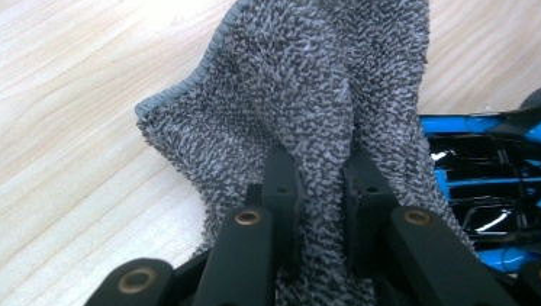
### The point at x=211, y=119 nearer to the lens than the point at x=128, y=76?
Yes.

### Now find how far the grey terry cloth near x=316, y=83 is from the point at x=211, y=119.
0.037 meters.

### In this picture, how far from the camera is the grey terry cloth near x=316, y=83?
0.084 meters.

